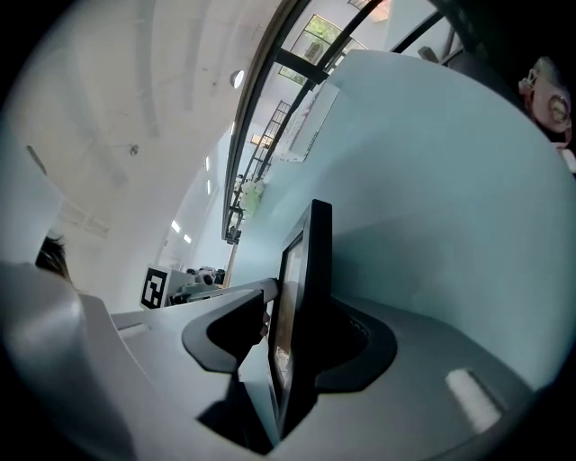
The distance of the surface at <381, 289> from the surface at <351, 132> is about 6.3 inches.
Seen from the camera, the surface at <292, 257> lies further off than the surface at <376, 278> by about 2.1 inches.
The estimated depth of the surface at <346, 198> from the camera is 4.5 inches.
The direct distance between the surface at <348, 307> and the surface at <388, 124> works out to 5.6 inches.
